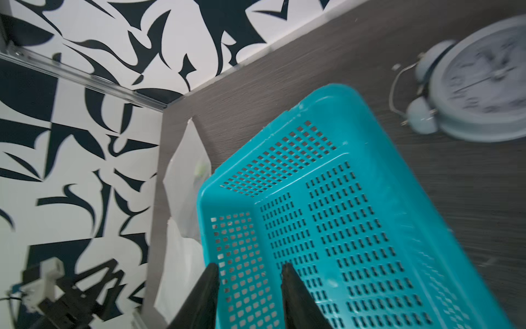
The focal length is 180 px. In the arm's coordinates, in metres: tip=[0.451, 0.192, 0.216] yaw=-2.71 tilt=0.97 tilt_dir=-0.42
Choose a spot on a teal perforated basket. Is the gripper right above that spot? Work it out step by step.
Teal perforated basket: at (316, 199)
Going straight down, the gripper lands at: (254, 271)
Error right in the picture ≈ -0.051 m (measured in the arm's xy plane; from this camera angle, the point appears right of the landing spot)
Error up in the picture ≈ 0.041 m
Picture right, in the arm's axes = (cos(yaw), sin(yaw)) = (cos(-2.71), sin(-2.71)) = (-0.908, -0.418)
Picture up, in the arm's axes = (-sin(yaw), cos(yaw)) = (0.418, -0.908)
Move = error right × picture right + error up × picture up = -0.051 × (-0.908, -0.418) + 0.041 × (0.418, -0.908) = (0.063, -0.016) m
Goal = tip + move = (0.451, 0.192) + (0.063, -0.016) = (0.514, 0.176) m
Distance to move = √(0.063² + (-0.016)²) = 0.065 m
Lined up (within 0.02 m)? 0.065 ≥ 0.02, so no
